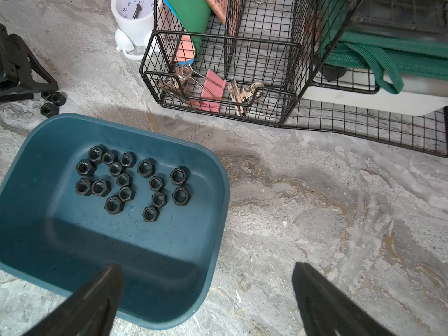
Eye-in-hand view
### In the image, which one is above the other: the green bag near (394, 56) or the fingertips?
the green bag near (394, 56)

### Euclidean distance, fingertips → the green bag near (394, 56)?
about 9.1 in

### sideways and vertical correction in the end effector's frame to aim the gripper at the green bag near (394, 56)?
right by 6.5 in, up by 3.7 in

